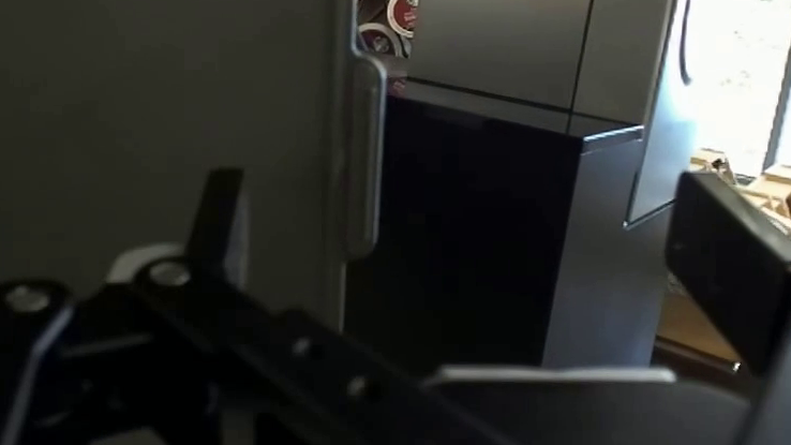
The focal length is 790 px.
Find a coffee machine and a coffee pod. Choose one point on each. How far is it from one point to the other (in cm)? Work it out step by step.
Coffee machine: pixel (478, 159), depth ≈ 31.2 cm
Coffee pod: pixel (397, 6), depth ≈ 64.9 cm
Difference across the image ≈ 10.7 cm
Depth difference = 64.9 − 31.2 = 33.7 cm
Distance = √(difference across the image² + depth difference²) = √(10.7² + 33.7²) = 35.4 cm
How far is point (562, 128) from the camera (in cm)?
30.5
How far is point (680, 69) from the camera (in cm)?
36.5
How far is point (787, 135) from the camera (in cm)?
316.4
